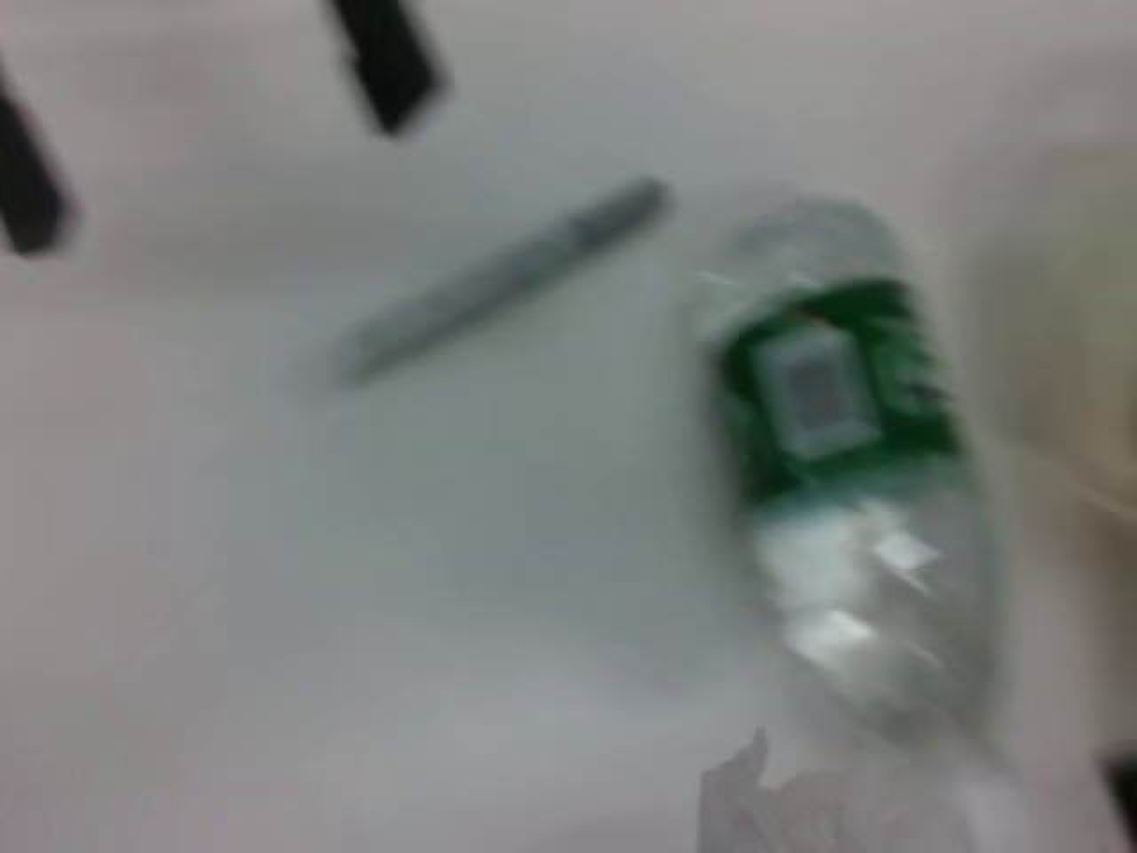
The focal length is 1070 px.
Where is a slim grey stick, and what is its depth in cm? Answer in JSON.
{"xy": [452, 306], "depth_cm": 32.5}
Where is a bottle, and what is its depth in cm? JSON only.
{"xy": [795, 400], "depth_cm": 28.3}
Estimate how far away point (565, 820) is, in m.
0.279
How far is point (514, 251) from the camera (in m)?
0.334
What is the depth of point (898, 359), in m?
0.281
